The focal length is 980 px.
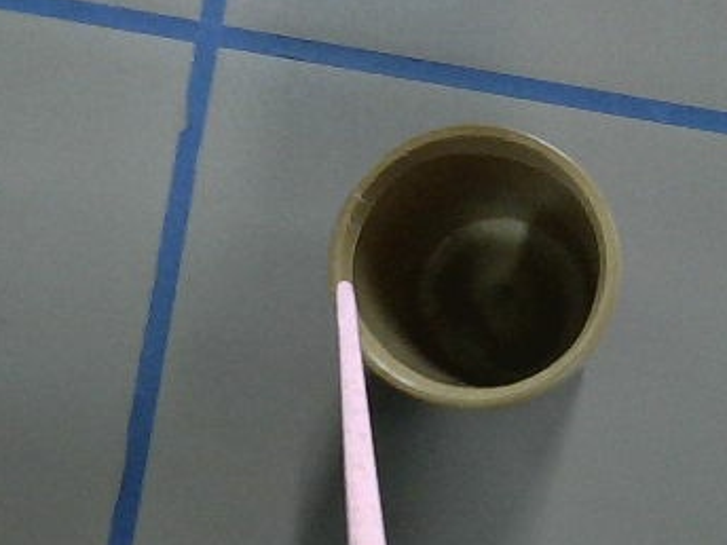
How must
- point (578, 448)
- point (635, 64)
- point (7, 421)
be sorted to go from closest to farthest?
1. point (7, 421)
2. point (578, 448)
3. point (635, 64)

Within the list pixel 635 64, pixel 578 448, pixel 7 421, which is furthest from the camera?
pixel 635 64

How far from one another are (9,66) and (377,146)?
16.0cm

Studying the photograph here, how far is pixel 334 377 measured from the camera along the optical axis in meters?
0.40

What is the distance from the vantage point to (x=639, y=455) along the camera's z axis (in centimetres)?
41.2

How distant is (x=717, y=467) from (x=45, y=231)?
29.7 cm

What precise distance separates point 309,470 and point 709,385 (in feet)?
0.57

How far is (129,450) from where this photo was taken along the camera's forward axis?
0.39 m

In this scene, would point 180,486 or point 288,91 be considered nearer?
point 180,486

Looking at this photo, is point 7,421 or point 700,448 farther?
point 700,448

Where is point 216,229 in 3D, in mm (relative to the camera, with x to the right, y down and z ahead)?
(-62, -18, 408)

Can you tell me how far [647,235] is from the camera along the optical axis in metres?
0.43

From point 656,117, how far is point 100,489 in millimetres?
286

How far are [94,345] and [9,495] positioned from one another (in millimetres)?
68

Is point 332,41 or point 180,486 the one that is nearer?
point 180,486

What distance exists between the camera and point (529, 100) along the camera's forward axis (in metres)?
0.44

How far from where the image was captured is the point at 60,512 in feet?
1.24

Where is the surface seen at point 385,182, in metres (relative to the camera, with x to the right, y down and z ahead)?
(0.007, -0.030, 0.334)

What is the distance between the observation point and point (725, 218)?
437 mm

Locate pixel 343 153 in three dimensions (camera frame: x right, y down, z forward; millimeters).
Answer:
(-9, -51, 422)

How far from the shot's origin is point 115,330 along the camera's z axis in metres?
0.40

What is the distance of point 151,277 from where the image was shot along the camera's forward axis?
1.315 ft
